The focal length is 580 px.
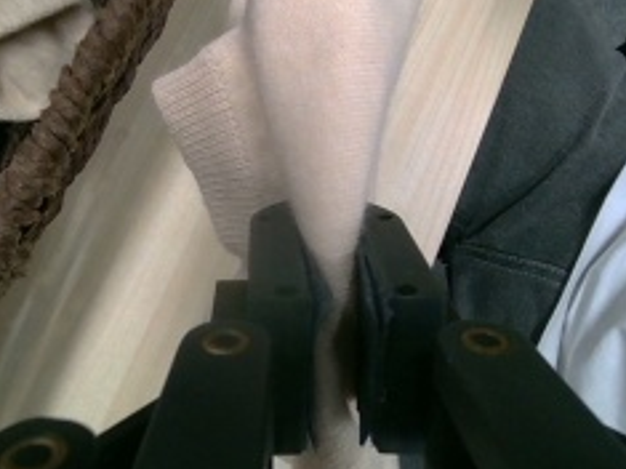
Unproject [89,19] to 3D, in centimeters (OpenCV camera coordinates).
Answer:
(-8.0, -7.7, 19.8)

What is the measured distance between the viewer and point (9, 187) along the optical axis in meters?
0.107

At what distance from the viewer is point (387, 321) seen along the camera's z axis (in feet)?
0.257

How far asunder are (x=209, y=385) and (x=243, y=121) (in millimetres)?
59

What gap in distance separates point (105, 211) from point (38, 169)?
0.113 m

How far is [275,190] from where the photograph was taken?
12.0 cm

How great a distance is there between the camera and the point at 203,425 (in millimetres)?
57

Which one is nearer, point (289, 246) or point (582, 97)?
point (289, 246)

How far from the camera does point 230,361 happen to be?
6.8cm

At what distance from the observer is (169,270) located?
22.8 centimetres

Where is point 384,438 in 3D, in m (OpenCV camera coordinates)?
(0.010, 0.029, 0.085)

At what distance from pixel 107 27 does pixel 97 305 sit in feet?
0.435

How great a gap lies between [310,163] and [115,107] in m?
0.153

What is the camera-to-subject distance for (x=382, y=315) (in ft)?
0.259

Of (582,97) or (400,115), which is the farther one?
(582,97)

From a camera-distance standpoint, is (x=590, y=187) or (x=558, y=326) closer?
(x=558, y=326)

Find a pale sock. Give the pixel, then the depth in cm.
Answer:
[326,94], 8.8 cm

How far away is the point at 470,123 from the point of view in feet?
0.938
